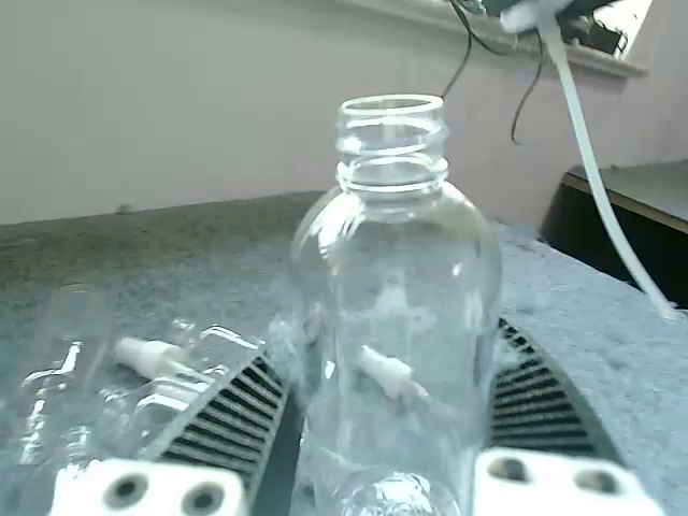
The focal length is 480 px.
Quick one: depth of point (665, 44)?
About 41.9 inches from the camera.

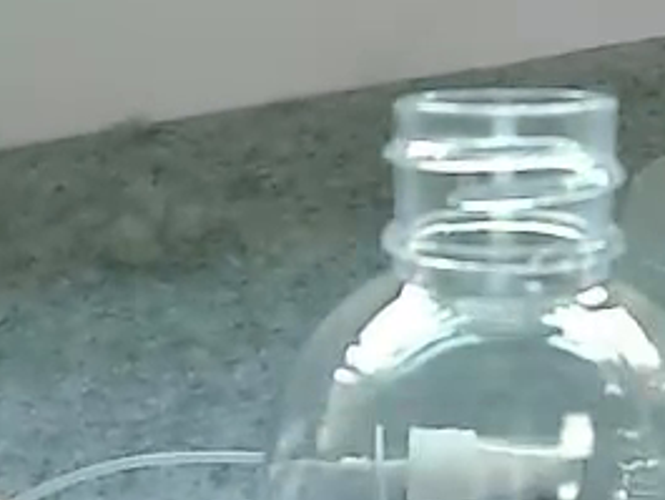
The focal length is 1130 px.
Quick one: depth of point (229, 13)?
About 17.1 inches from the camera.

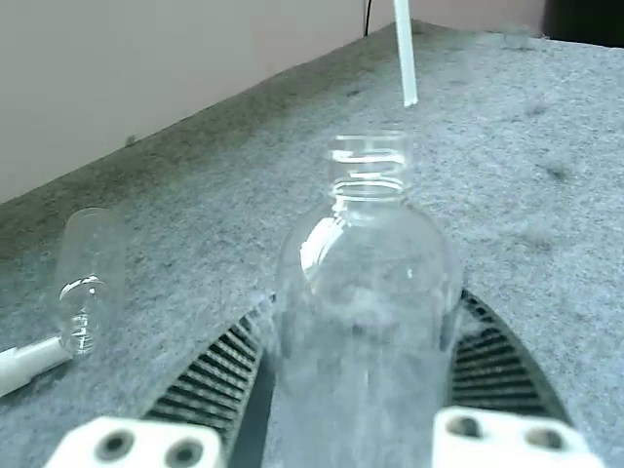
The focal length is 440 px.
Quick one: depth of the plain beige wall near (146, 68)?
About 17.9 inches from the camera.

